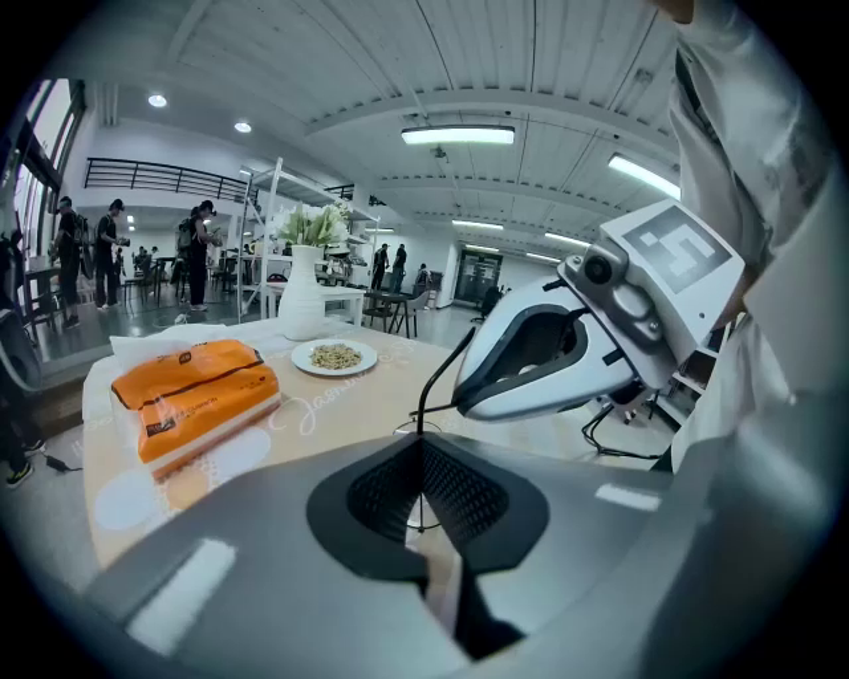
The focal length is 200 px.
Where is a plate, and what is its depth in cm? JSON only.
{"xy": [301, 357], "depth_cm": 31.3}
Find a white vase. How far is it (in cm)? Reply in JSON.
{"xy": [299, 312], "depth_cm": 38.0}
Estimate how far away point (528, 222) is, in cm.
414.0
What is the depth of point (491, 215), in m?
4.26
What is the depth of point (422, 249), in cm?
468.8
